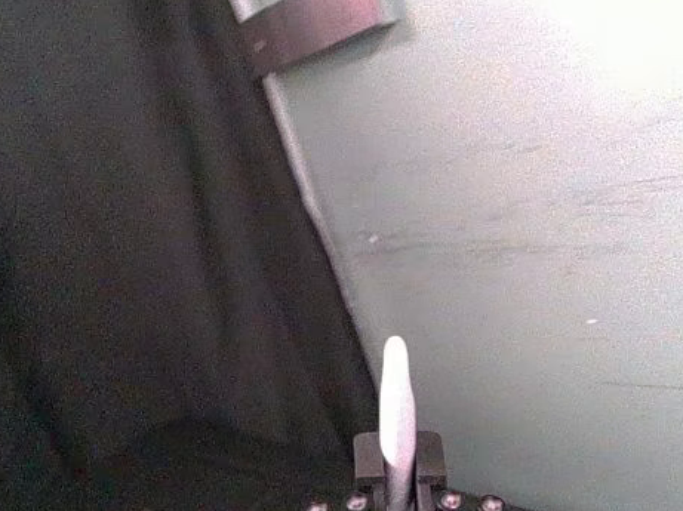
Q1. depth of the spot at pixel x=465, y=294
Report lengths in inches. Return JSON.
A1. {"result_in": 33.9}

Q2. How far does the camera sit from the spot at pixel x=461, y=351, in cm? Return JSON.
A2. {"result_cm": 91.0}

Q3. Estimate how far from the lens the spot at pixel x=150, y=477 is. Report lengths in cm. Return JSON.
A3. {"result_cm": 80.8}

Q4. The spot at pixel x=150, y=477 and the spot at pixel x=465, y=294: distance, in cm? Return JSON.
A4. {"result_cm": 50.9}

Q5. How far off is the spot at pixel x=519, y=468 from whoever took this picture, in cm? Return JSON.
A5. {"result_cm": 92.6}

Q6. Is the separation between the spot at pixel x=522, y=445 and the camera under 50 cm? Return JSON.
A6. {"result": false}

